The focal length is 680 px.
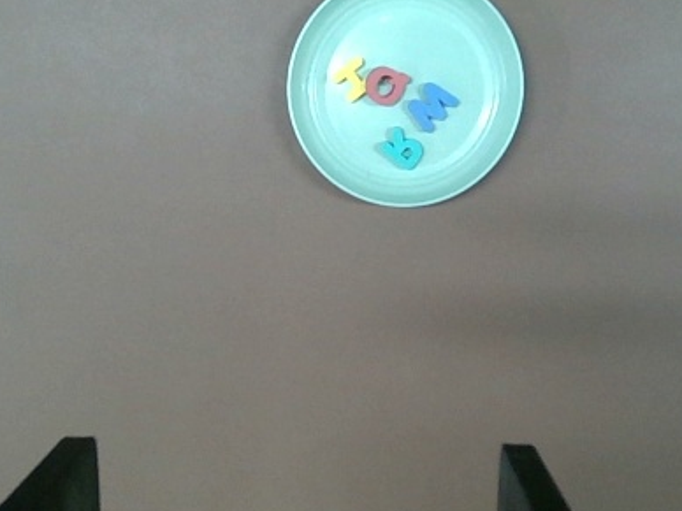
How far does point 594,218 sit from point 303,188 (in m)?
0.26

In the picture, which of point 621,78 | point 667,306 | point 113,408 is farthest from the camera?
point 113,408

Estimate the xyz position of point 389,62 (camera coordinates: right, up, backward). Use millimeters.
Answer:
(42, 168, -584)

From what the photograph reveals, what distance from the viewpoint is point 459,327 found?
2.084ft

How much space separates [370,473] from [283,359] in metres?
0.14

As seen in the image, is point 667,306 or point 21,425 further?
point 21,425

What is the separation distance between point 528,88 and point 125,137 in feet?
1.19

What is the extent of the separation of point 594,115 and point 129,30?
0.42 meters

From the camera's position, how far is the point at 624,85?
1.915ft

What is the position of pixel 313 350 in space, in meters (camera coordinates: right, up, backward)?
(-0.025, -0.088, -0.646)

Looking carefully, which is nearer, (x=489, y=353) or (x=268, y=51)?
(x=268, y=51)

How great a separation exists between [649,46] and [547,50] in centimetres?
8.8

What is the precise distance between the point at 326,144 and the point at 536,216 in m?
0.20

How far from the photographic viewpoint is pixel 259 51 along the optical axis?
0.59m

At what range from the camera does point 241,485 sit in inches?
26.67

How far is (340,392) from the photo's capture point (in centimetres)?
65.4

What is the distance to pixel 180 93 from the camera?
0.60 m

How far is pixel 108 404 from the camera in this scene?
26.26 inches

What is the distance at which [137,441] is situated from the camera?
673 mm

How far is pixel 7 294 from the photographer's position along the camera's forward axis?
0.65m

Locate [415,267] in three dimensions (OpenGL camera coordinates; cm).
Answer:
(6.9, -1.1, -62.6)

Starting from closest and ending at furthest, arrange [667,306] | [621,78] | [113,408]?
1. [621,78]
2. [667,306]
3. [113,408]
